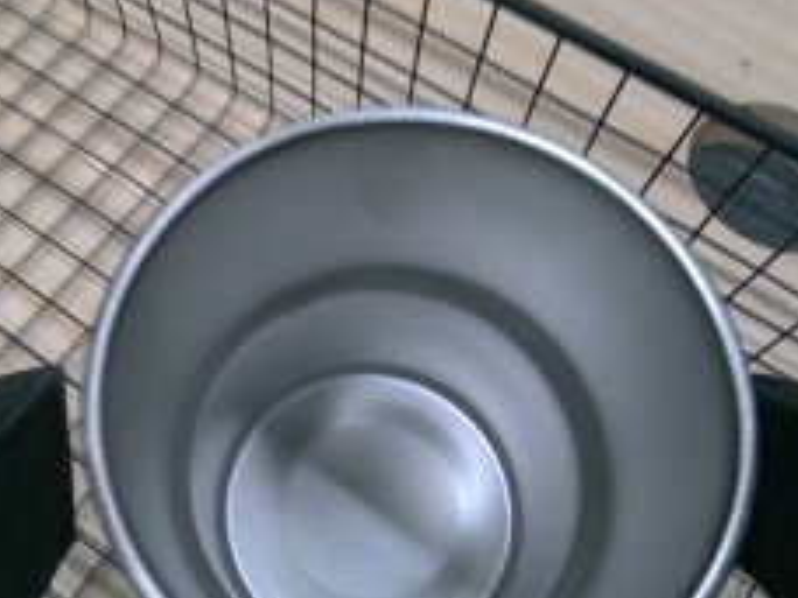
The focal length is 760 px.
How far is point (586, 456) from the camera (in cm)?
12.7
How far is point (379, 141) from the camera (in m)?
0.107
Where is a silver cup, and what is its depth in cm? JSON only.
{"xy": [428, 267], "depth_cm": 13.3}
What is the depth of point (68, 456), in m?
0.086
